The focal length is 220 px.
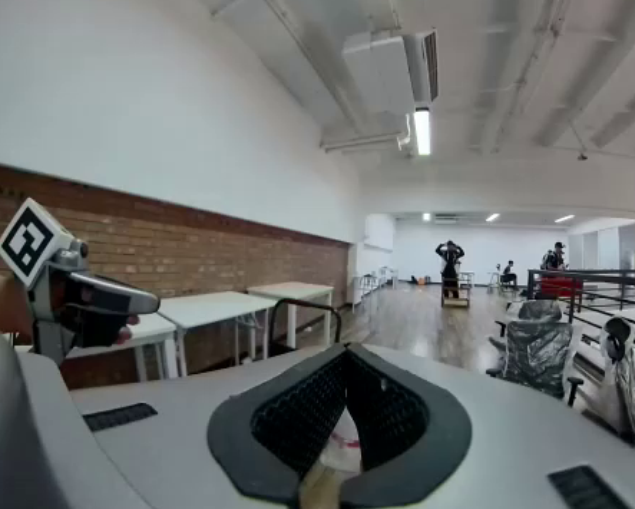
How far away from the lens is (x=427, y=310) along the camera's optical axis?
420.9 centimetres

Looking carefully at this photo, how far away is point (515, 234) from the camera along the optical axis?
4.307 metres

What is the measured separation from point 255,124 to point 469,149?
3978 mm

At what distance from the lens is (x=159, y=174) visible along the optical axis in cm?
121.5

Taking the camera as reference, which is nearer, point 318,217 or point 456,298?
point 318,217

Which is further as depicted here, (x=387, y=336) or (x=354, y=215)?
(x=354, y=215)

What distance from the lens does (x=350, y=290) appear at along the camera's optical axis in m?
4.558

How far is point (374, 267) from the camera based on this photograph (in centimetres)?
561.1

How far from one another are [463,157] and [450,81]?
6.497 ft

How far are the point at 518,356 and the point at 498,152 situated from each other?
3.945 m

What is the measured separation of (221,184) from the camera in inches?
64.99

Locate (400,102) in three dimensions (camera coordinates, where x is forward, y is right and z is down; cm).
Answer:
(180.0, 81.2, -155.0)

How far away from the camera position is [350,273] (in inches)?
180.01

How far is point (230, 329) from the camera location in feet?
6.463

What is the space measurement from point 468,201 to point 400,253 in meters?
2.611

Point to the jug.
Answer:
[341, 442]

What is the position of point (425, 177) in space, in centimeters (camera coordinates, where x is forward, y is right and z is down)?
(384.2, 213.6, -155.5)

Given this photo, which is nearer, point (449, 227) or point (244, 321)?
point (244, 321)
